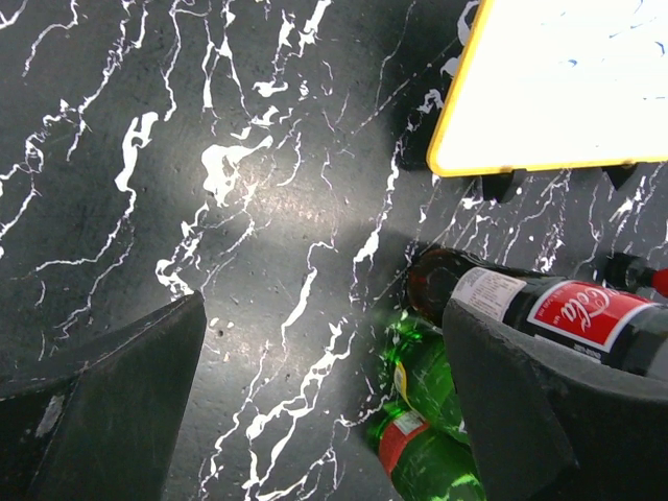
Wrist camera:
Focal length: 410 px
With x increasing rightward, is the step dx from the bottle near (613, 328) to the image centre positive? Answer: no
After mirroring the image top-to-bottom, on which side of the gripper, left or right, would the red cap near (660, 279) sit? Answer: right
